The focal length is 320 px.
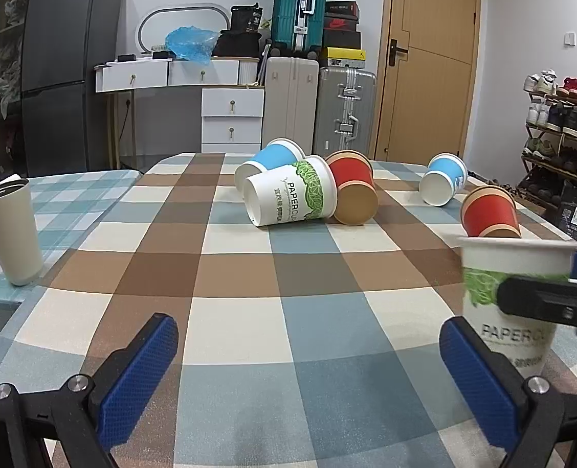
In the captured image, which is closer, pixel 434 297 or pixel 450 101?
pixel 434 297

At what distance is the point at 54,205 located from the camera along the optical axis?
1.767ft

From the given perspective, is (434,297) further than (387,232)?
No

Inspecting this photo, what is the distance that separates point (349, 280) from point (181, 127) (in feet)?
9.037

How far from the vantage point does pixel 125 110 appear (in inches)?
98.72

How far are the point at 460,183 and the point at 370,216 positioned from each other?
0.747 feet

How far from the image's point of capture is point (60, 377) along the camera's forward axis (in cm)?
16.6

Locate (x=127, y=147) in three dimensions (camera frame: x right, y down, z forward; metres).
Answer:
(-1.567, -0.820, 2.687)

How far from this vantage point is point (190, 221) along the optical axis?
402mm

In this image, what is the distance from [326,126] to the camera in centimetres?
228.7

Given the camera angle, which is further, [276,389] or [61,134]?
[61,134]

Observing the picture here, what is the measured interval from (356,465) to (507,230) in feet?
0.944

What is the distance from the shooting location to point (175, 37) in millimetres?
1920

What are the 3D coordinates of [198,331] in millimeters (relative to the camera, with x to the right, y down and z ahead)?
(-71, 76, 230)

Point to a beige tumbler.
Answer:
(10, 231)

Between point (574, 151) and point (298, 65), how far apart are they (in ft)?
8.045

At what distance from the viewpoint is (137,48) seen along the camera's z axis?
2290mm

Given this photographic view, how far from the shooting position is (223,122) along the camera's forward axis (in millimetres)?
2188
